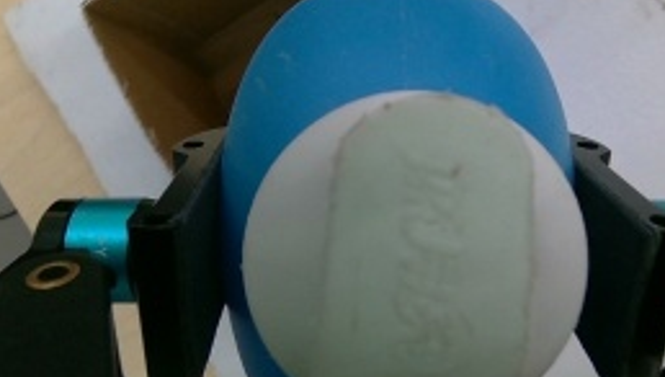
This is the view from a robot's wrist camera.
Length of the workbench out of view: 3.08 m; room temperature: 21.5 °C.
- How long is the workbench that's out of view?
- The workbench is 3.08 m long.
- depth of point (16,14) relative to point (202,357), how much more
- 35.8 centimeters
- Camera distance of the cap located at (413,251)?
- 6.2 centimeters
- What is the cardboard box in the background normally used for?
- A cardboard box is normally used for storing or shipping things.
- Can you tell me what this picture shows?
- A robot gripper with black jaws is holding a rounded blue object with a white round end that has a pale patch on it, with an open cardboard box behind it.
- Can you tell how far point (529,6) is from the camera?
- 39.5 centimeters
